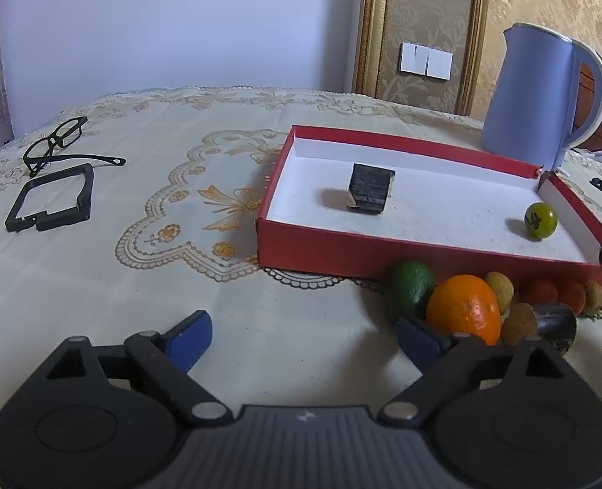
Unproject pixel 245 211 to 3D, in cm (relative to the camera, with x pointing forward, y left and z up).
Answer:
(24.8, 4.2, 2.5)

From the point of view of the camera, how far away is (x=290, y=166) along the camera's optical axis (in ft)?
1.001

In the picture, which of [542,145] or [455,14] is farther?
[455,14]

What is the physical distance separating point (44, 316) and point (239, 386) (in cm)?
12.7

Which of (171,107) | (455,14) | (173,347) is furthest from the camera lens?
(455,14)

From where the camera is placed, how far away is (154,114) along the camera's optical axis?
1.532 feet

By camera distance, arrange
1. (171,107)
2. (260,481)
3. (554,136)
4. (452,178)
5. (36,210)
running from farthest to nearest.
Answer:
1. (171,107)
2. (554,136)
3. (452,178)
4. (36,210)
5. (260,481)

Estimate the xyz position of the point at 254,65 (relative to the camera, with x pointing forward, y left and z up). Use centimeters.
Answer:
(85.1, 13.8, 52.2)

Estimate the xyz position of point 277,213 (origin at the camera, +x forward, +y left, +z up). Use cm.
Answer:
(24.2, 1.7, 2.3)

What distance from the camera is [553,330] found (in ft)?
0.422

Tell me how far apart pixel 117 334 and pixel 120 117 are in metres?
0.460

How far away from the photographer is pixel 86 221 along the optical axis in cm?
22.7

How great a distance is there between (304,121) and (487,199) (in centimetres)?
27.6

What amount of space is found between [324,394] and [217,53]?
3.130 ft

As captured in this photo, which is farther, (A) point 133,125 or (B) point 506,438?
(A) point 133,125

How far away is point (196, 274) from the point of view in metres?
0.190

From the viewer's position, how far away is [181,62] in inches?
31.99

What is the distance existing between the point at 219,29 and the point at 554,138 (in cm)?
87.1

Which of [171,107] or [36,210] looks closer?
[36,210]

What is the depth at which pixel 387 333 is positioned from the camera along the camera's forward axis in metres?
0.164

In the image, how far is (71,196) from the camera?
10.11 inches

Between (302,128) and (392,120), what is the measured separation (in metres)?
0.248

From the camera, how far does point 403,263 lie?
0.177 m
